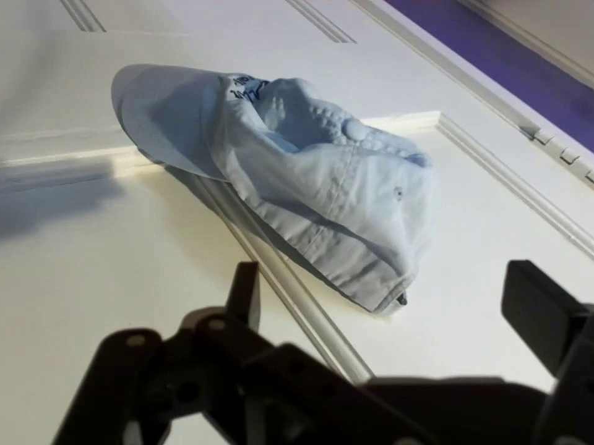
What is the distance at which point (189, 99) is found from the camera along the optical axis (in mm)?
341

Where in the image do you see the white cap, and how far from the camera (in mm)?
[330,180], 263 mm

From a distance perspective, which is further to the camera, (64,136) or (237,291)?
(64,136)

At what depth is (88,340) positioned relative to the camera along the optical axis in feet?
0.82

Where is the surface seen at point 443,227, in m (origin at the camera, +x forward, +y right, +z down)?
(0.438, 0.141, 0.005)

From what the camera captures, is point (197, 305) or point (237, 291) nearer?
point (237, 291)

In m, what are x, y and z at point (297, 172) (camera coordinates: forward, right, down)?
(0.265, 0.000, -0.029)

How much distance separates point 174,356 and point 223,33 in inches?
19.98

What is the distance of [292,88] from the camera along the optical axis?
0.32m

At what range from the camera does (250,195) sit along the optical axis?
1.009ft

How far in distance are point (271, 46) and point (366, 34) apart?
0.21 metres

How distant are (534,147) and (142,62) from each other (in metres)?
0.51

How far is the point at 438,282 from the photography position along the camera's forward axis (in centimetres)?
37.2

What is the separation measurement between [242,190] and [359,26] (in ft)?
1.70

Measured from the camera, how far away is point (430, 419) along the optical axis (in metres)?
0.09

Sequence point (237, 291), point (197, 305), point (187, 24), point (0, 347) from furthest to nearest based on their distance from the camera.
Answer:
point (187, 24)
point (197, 305)
point (0, 347)
point (237, 291)

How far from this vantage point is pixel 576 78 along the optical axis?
0.99 meters

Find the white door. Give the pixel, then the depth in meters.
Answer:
(83, 279), 0.272 meters

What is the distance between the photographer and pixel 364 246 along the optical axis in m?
0.29
